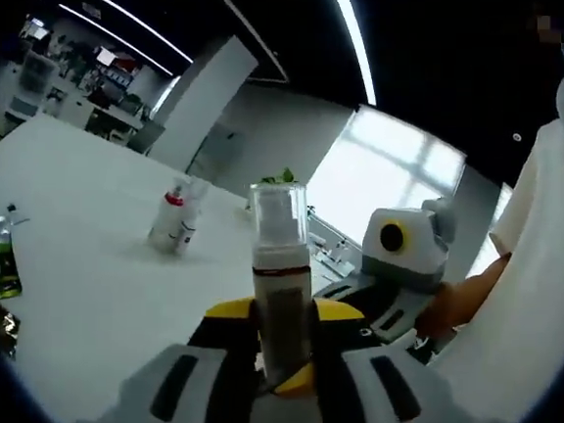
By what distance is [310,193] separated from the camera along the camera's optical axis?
2.694 meters

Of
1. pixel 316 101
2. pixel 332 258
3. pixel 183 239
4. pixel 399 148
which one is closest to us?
pixel 183 239

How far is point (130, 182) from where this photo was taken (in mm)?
591

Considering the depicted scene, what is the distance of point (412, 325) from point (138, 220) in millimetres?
576

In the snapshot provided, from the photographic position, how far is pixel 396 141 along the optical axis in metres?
2.342

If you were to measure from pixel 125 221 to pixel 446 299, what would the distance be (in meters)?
0.598

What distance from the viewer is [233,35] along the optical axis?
218.8 cm

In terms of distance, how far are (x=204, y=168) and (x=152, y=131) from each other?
180.3cm

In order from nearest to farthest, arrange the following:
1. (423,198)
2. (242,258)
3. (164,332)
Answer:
(164,332) < (242,258) < (423,198)

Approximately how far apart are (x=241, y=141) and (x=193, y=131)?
89.2cm

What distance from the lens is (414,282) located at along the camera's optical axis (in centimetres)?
13.3

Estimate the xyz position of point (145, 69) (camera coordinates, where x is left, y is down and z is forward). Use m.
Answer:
(4.266, -4.326, 4.142)

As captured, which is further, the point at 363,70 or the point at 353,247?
the point at 353,247

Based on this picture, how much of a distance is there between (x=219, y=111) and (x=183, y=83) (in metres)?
0.748

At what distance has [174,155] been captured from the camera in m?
2.664

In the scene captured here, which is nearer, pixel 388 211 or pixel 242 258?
pixel 388 211

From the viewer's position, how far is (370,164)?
2.440 meters

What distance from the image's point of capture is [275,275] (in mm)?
92

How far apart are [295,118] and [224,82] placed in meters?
1.258

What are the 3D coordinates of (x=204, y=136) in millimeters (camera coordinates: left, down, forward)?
(1207, -1145, 2877)

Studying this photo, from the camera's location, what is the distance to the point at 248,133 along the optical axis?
3315 millimetres

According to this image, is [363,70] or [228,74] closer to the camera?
[363,70]

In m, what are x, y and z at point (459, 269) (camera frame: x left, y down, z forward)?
(-2.059, 0.702, 1.662)
